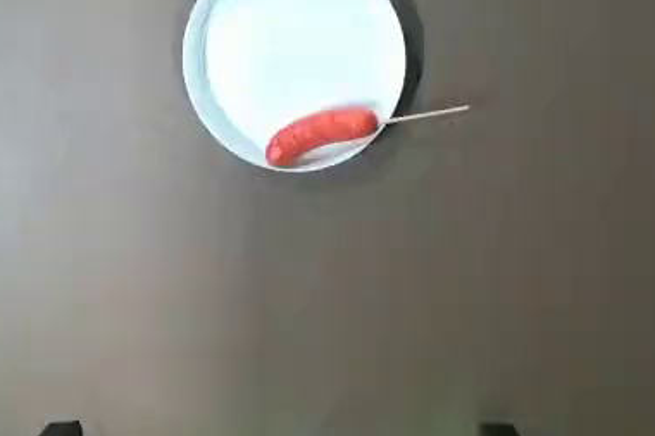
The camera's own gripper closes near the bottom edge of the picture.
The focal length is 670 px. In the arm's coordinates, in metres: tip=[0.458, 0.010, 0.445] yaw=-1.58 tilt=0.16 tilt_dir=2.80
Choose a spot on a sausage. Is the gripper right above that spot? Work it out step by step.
Sausage: at (321, 135)
Going straight down, the gripper lands at: (339, 131)
Error right in the picture ≈ -0.016 m
Error up in the picture ≈ -0.003 m
Picture right, in the arm's axes = (cos(yaw), sin(yaw)) = (cos(-1.58), sin(-1.58)) = (-0.009, -1.000)
Picture up, in the arm's axes = (-sin(yaw), cos(yaw)) = (1.000, -0.009)
Move = error right * picture right + error up * picture up = -0.016 * (-0.009, -1.000) + (-0.003) * (1.000, -0.009) = (-0.003, 0.016) m
Goal = tip + move = (0.458, 0.010) + (-0.003, 0.016) = (0.455, 0.026) m
Length of the move = sqrt((-0.003)^2 + 0.016^2) = 0.016 m
Lined up (within 0.02 m)? 0.016 < 0.02, so yes
